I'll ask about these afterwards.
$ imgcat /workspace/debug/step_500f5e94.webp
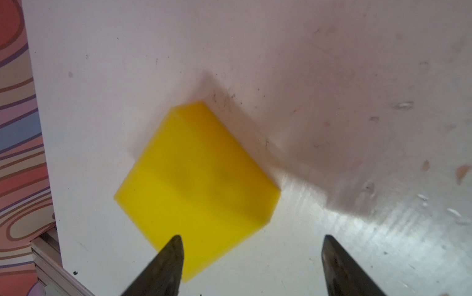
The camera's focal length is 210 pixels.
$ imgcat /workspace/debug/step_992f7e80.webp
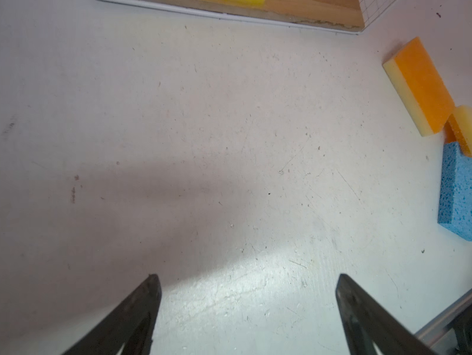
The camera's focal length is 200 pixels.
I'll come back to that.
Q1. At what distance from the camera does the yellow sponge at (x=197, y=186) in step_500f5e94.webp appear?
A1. 112 mm

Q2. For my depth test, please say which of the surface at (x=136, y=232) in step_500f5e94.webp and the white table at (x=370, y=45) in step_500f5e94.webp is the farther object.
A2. The surface at (x=136, y=232) in step_500f5e94.webp

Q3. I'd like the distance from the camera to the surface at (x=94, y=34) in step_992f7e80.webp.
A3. 157 mm

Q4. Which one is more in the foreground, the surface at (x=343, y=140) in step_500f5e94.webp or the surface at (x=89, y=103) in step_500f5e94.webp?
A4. The surface at (x=343, y=140) in step_500f5e94.webp

